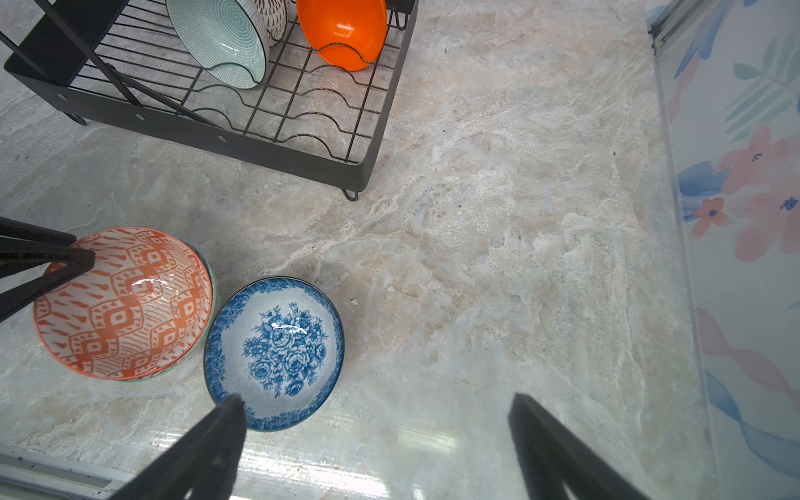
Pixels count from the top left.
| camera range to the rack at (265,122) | 36.6 cm |
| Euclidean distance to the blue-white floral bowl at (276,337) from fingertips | 21.8 cm |
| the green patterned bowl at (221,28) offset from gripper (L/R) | 19.0 cm to the left |
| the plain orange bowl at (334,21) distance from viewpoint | 35.7 cm |
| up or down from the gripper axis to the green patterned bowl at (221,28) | up |
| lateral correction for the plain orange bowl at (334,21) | left |
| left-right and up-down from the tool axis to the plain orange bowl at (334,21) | 5.1 cm to the left, 17.1 cm up |
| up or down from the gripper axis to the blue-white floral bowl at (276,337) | down |
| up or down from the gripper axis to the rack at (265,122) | up |
